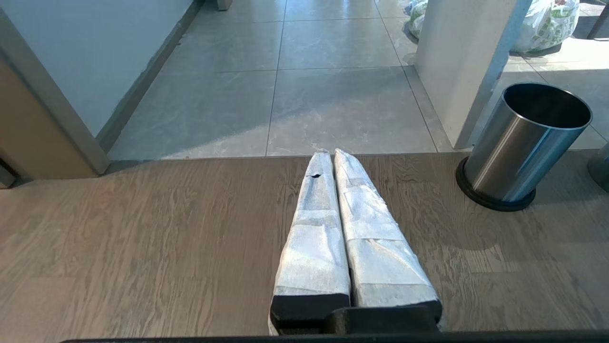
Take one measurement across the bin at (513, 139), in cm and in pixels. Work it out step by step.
Actual size ~ 18.6 cm
Edges: (488, 121), (550, 167)
Apparent size = sqrt((550 - 488)**2 + (167 - 121)**2) = 77 px
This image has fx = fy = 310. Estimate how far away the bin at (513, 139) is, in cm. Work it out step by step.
Depth = focal length * actual size / apparent size = 310 * 18.6 / 77 = 74.9 cm
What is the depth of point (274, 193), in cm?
97.3
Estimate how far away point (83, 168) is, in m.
1.007
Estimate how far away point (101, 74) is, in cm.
111.2
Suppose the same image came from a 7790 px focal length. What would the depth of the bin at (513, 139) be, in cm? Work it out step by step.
Depth = focal length * actual size / apparent size = 7790 * 18.6 / 77 = 1881.7 cm
